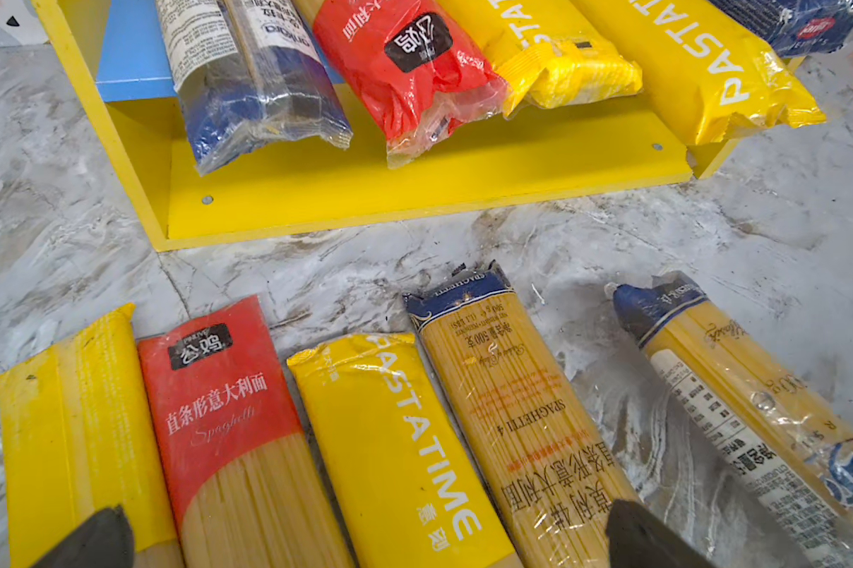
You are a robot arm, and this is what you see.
(1) Which direction, right or left, do you sweep the plain yellow pack at (722, 87) to get it closer to the gripper, as the camera sees it?
Solution: Left
(2) Should a gripper that must stay clear of the red pack at (412, 63) avoid moving right from the plain yellow pack at (722, 87), as seen by the camera?
Solution: No
